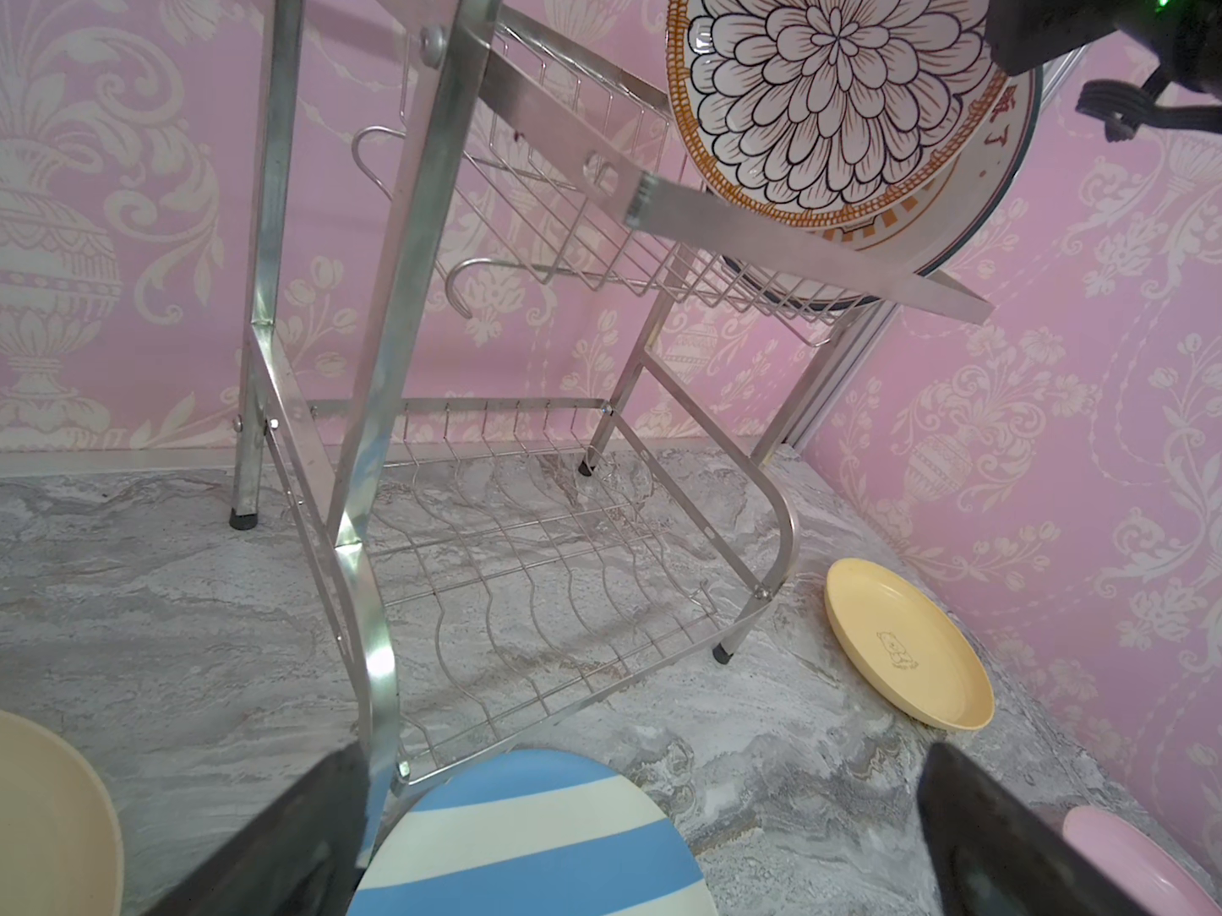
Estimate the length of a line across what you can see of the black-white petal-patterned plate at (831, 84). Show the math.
Actual size ≈ 17.0 cm
Edges: (670, 90), (1003, 90)
Size in pixels = 1003 - 670 = 333 px
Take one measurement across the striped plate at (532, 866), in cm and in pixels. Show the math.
Actual size ≈ 18.2 cm
Edges: (374, 858), (694, 858)
Size in pixels = 694 - 374 = 320 px
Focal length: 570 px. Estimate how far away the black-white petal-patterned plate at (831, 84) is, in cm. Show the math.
Distance = focal length * actual size / size in pixels = 570 * 17.0 / 333 = 29.1 cm
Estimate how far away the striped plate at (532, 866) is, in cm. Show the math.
Distance = focal length * actual size / size in pixels = 570 * 18.2 / 320 = 32.4 cm
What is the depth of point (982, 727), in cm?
55.4
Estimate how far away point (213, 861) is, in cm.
6.7
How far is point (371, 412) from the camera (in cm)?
19.9
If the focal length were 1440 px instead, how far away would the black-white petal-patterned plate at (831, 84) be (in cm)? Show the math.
Distance = focal length * actual size / size in pixels = 1440 * 17.0 / 333 = 73.5 cm
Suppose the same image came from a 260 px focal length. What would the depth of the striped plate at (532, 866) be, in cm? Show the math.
Distance = focal length * actual size / size in pixels = 260 * 18.2 / 320 = 14.8 cm
